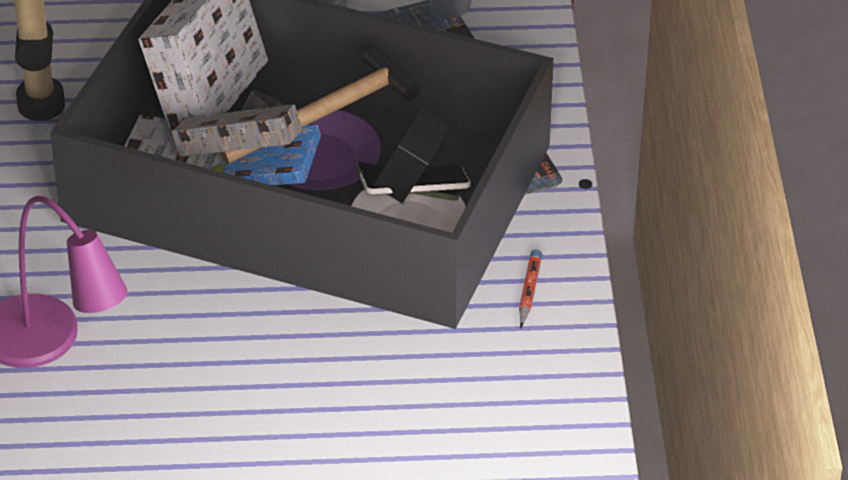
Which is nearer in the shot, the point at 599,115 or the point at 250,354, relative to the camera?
the point at 250,354

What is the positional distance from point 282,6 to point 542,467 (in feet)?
2.809

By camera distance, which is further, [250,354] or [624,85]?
[624,85]

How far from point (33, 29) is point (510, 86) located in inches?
27.29

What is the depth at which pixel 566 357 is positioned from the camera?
379.5cm

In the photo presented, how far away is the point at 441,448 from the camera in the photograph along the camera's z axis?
3.676 meters

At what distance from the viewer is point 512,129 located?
3.873m

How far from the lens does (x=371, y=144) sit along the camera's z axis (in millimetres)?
4074

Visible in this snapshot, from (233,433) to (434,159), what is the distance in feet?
1.960

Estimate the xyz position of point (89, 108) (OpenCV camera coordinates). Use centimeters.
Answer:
(-47.3, -18.6, 394.8)

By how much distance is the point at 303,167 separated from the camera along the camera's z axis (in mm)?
3852

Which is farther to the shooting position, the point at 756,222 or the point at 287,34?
the point at 287,34

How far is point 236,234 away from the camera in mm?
3865

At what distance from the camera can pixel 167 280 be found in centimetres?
389.8

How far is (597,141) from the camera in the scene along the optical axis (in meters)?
5.519

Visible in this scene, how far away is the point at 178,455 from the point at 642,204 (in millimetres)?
1687

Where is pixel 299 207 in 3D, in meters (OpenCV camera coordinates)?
(-0.169, -0.044, 3.782)

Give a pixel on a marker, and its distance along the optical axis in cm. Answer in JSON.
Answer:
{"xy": [529, 285], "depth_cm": 387.0}
